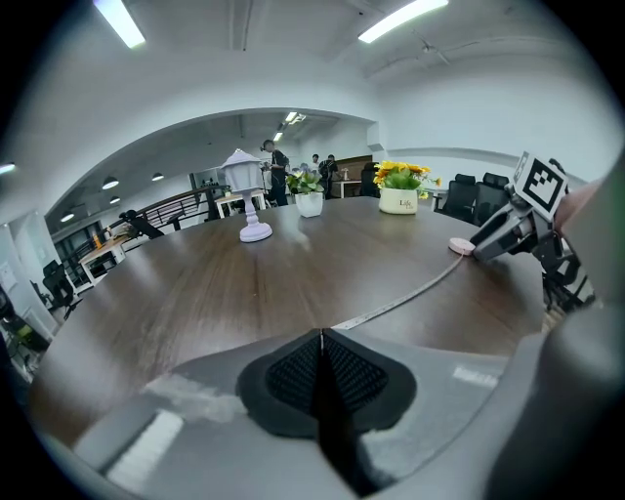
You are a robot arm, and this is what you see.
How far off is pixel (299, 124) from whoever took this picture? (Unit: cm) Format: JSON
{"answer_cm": 412.8}
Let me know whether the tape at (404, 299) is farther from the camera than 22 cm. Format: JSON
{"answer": false}
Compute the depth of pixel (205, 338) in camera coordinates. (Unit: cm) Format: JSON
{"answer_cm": 10.6}
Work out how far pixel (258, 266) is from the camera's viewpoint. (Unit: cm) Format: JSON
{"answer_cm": 21.5}
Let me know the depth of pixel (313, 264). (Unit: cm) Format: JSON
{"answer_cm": 20.9}
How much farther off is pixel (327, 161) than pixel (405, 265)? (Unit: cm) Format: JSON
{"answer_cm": 334.2}
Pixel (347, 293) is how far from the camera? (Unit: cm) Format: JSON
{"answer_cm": 15.3}
